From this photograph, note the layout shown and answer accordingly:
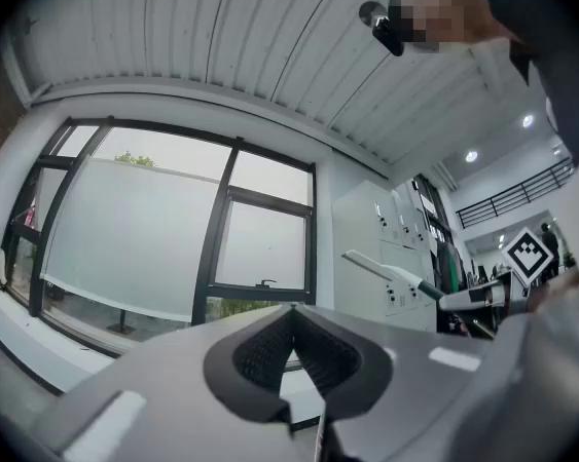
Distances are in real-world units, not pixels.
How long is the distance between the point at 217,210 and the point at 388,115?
1960 millimetres

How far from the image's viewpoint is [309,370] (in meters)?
0.084

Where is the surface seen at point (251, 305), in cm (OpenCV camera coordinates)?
(-27.8, 54.0, 104.5)

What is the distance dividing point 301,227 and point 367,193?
27.51 inches

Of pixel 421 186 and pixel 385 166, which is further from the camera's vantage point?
pixel 421 186

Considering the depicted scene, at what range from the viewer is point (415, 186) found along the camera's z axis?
2352 mm

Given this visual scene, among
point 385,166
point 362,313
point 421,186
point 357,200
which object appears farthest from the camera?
point 421,186

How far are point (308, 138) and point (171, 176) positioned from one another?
1.335 meters

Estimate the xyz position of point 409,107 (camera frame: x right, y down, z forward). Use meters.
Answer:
(1.253, -1.324, 1.119)

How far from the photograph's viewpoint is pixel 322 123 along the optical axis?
1483 mm

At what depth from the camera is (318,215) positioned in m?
1.466

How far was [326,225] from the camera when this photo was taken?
1.318 meters

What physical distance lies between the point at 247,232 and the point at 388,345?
1.250m

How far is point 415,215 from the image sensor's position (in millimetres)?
1075

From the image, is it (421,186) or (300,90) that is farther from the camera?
(421,186)

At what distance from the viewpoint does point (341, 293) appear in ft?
3.215

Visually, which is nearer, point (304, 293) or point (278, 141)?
point (304, 293)

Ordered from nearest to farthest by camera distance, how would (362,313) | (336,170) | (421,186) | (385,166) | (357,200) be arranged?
(362,313) < (357,200) < (336,170) < (385,166) < (421,186)

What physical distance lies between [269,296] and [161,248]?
0.847 meters

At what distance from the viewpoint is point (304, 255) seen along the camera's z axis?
1.385 metres

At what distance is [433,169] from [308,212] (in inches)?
132.76

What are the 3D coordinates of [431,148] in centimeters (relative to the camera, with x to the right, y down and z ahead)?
(173.7, -103.8, 136.4)

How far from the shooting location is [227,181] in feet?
3.911
